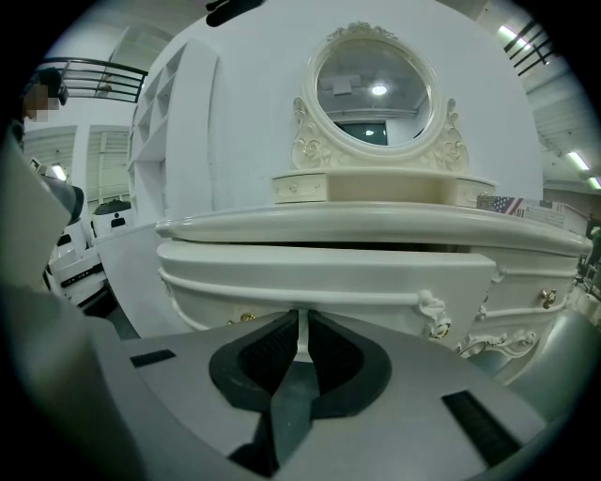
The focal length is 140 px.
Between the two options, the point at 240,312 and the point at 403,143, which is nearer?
the point at 240,312

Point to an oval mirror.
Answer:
(373,85)

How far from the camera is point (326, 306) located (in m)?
0.10

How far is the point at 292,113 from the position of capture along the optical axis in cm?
47.0

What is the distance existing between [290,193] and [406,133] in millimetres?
4318

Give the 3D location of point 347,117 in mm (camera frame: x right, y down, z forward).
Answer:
(1206, -3324, 3035)

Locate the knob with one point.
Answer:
(246, 317)

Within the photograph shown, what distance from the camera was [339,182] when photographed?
39.9 centimetres

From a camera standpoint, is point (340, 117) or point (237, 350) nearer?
point (237, 350)

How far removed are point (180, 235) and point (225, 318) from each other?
0.12m

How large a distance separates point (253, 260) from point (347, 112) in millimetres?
4731

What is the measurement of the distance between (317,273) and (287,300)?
31 millimetres

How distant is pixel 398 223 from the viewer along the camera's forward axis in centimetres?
9.3

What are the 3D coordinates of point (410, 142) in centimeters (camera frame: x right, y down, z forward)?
(37.0, -33.9, 36.0)

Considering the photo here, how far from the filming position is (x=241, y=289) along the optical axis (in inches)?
4.20

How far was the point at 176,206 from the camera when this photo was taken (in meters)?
0.52

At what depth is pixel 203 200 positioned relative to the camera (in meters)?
0.66

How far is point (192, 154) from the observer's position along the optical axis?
0.55m

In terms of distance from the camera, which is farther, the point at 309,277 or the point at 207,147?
the point at 207,147
